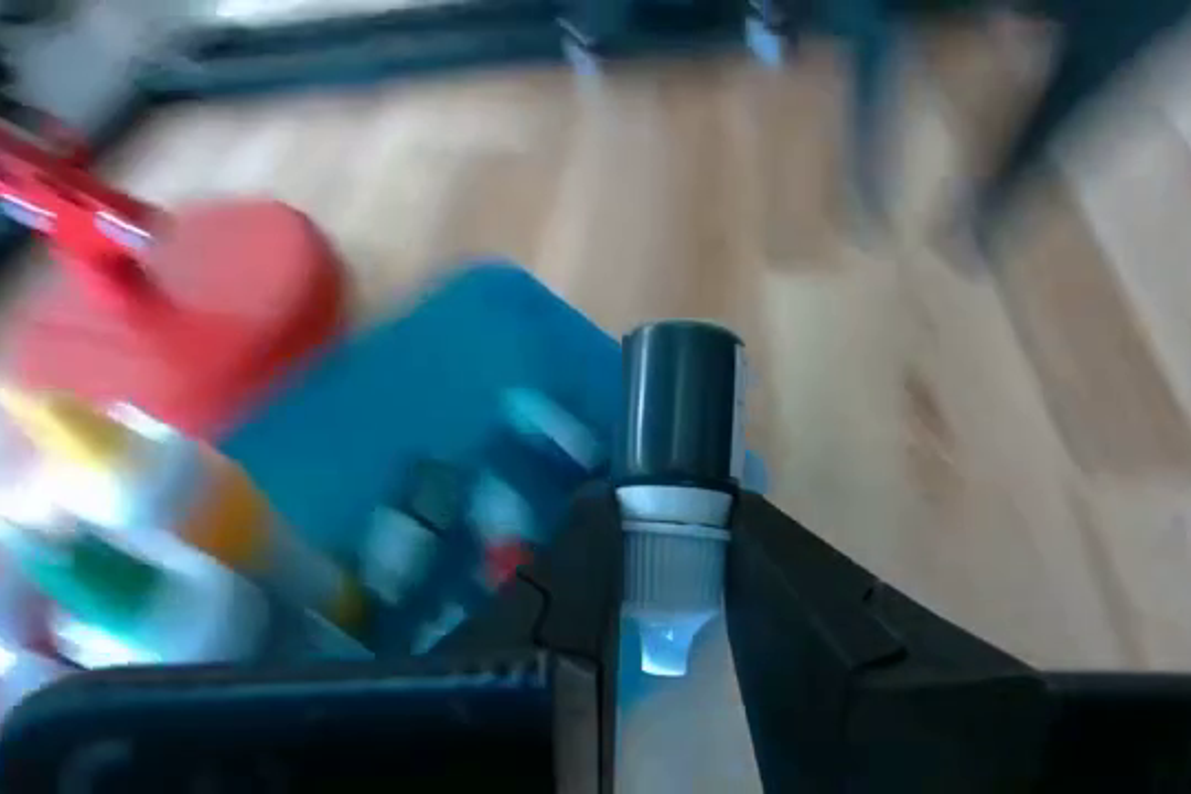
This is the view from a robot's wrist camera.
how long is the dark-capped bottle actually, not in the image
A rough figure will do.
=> 5 centimetres
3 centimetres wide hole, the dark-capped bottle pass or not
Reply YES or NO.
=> YES
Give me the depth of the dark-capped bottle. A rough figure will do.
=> 10 centimetres
